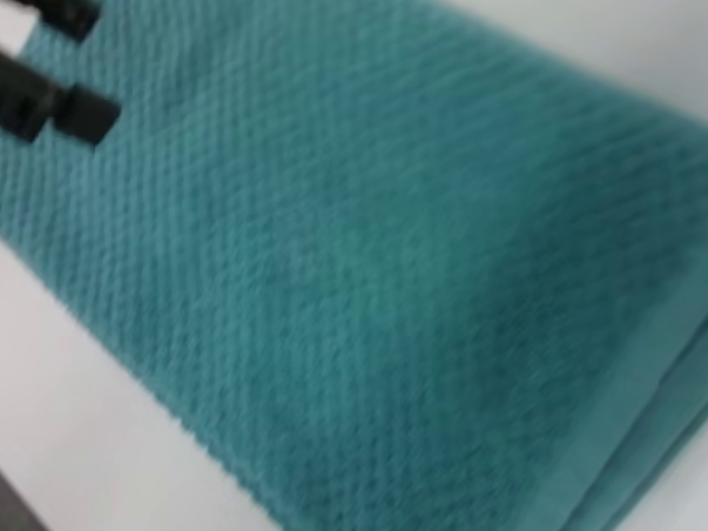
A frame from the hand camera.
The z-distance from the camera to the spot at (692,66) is 24.7 cm.
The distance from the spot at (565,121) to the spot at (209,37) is 14.2 cm.
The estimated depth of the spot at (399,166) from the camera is 27.0 cm.
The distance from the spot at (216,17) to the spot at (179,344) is 13.2 cm.
